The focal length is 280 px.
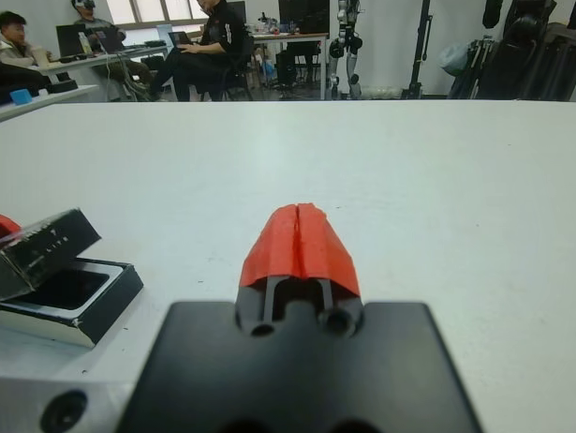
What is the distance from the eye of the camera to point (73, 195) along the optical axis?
1.075 feet

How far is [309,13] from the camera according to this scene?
2803 mm

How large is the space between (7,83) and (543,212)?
1.451 meters

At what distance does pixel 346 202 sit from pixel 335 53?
8.508 feet

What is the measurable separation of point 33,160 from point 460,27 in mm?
3322

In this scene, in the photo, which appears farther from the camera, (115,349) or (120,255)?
(120,255)

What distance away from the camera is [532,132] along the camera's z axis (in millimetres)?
407

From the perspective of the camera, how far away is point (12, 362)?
5.86 inches

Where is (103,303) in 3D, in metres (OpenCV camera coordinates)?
(-0.108, 0.051, 0.163)

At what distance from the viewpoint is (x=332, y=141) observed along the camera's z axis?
42.6cm

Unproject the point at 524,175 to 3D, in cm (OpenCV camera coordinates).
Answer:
(25.3, -4.4, 29.3)

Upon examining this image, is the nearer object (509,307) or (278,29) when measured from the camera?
(509,307)

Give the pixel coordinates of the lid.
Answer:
(34, 253)

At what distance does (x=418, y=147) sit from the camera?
382mm

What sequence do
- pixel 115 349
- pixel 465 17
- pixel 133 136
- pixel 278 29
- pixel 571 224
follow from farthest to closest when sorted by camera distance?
1. pixel 278 29
2. pixel 465 17
3. pixel 133 136
4. pixel 571 224
5. pixel 115 349

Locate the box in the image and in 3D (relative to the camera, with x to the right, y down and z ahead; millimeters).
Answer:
[75, 299], at (-123, 48, 161)

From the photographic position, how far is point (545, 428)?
10.2 centimetres

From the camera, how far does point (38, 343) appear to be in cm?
15.8
